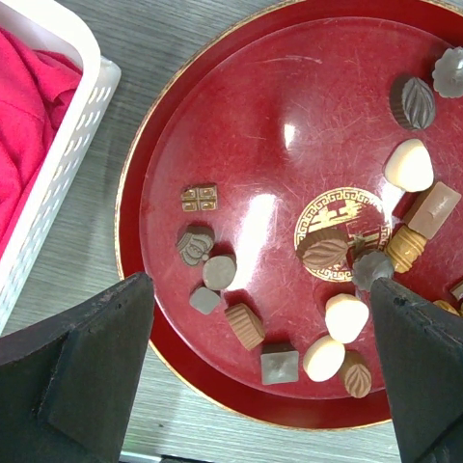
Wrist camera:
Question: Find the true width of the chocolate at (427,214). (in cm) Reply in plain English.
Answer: 2.4 cm, roughly.

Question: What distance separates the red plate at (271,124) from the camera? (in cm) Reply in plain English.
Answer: Looks like 26.8 cm.

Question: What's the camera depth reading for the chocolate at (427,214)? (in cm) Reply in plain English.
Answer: Somewhere near 27.9 cm.

